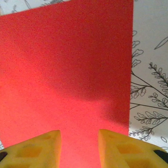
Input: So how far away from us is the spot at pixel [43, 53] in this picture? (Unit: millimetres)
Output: 105mm
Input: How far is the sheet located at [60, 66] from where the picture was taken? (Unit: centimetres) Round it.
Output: 10cm
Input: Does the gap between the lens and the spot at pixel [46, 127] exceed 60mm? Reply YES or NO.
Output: YES
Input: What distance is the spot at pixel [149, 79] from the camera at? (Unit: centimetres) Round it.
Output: 8cm
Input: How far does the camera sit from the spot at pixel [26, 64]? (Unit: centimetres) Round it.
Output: 12cm
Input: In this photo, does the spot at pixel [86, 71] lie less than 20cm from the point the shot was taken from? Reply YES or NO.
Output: YES
